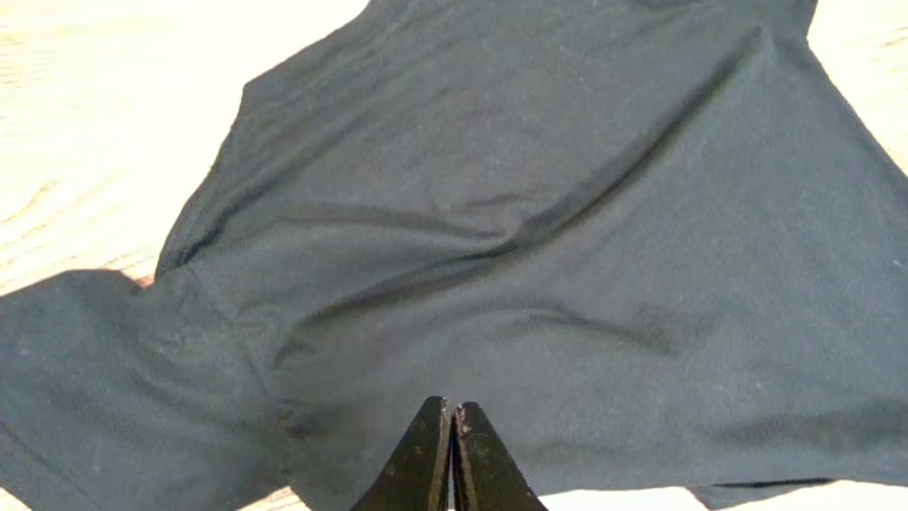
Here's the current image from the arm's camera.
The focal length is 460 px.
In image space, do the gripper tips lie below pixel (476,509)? No
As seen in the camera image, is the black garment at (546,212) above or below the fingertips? Above
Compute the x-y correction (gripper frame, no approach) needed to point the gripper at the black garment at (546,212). Right by 2.4 inches; down by 1.4 inches
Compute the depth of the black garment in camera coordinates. Approx. 12.0 inches
